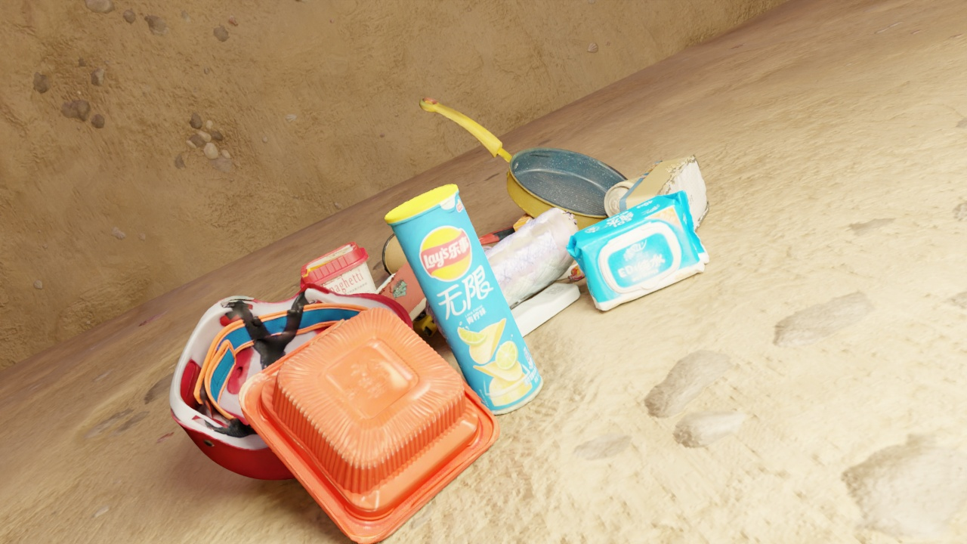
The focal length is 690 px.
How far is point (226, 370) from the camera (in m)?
0.649
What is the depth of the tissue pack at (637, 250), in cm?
75.8
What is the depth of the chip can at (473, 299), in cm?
64.7
